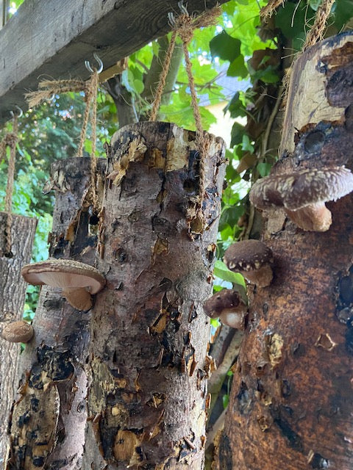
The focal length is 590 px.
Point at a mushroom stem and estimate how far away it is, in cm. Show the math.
Pixel: (312, 217)
Edges: (287, 214), (332, 219)
Size in the image = sqrt((332 - 287)**2 + (219 - 214)**2) = 45 px
Physical size ~ 3.3 cm
Distance = focal length * physical size / size in the image = 590 * 3.3 / 45 = 43.3 cm
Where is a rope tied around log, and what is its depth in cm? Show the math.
Pixel: (187, 37)
Edges: (180, 1), (202, 230)
Size in the image = sqrt((202 - 180)**2 + (230 - 1)**2) = 230 px
Physical size ~ 25.0 cm
Distance = focal length * physical size / size in the image = 590 * 25.0 / 230 = 64.1 cm
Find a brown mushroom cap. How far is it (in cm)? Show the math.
Pixel: (67, 279)
Edges: (23, 266), (100, 289)
Size in the image = sqrt((100 - 23)**2 + (289 - 266)**2) = 80 px
Physical size ~ 8.4 cm
Distance = focal length * physical size / size in the image = 590 * 8.4 / 80 = 62.0 cm
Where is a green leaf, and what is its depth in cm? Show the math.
Pixel: (227, 274)
Edges: (215, 266), (245, 285)
Size in the image = sqrt((245 - 215)**2 + (285 - 266)**2) = 36 px
Physical size ~ 5.1 cm
Distance = focal length * physical size / size in the image = 590 * 5.1 / 36 = 83.6 cm
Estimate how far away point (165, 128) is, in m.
0.64
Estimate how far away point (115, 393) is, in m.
0.60
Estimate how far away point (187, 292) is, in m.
0.64
